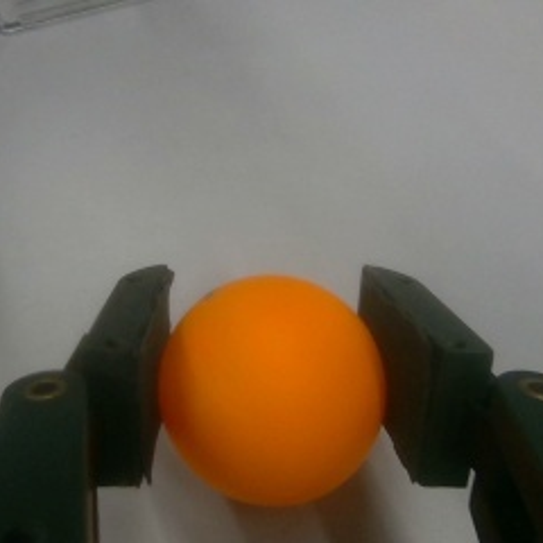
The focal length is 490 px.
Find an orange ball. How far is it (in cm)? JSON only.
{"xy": [270, 374], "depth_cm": 6.3}
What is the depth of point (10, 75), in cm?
18.0
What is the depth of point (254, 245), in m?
0.140
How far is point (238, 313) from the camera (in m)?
0.069
